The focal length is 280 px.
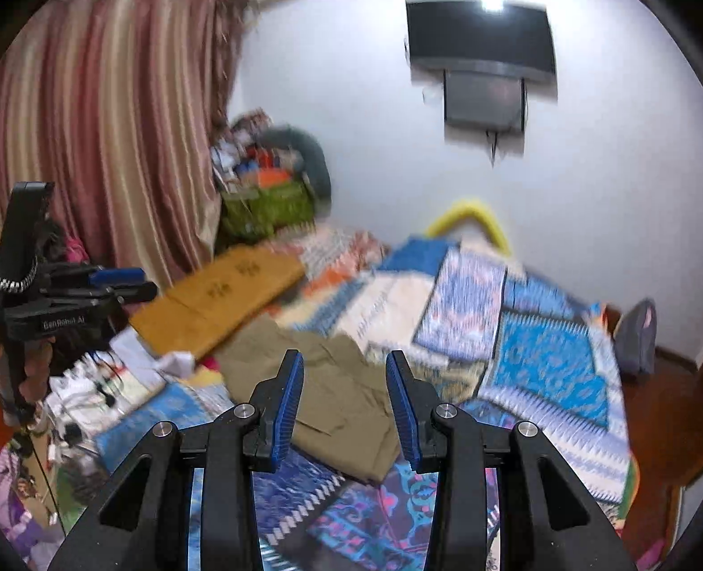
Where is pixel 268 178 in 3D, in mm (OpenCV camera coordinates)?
(-469, -612, 1445)

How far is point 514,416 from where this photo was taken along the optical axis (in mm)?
306

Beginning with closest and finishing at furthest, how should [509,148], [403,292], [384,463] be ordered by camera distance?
1. [384,463]
2. [403,292]
3. [509,148]

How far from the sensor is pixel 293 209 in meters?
1.618

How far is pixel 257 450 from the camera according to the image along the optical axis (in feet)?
0.205

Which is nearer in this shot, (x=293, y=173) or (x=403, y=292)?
(x=403, y=292)

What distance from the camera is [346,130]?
146.3cm

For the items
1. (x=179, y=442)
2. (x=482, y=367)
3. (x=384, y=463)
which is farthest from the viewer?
(x=482, y=367)

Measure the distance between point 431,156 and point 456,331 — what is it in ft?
3.649

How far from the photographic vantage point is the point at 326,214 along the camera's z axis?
71.38 inches

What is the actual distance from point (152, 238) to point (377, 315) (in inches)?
55.46

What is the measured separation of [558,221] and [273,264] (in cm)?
135.9

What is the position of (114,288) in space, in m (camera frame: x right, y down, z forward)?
(-0.165, 0.001, 0.141)

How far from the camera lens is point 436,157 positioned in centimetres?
129.8

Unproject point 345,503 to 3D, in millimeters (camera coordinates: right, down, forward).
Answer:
(-4, 235, 232)

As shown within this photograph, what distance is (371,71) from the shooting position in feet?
3.960

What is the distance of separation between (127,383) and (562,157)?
6.318 ft

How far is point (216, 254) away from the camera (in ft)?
5.628

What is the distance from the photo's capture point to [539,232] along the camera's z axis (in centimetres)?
118.6

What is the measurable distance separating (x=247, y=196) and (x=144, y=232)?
0.645m

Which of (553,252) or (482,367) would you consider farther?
(553,252)

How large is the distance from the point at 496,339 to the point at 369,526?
0.434 metres
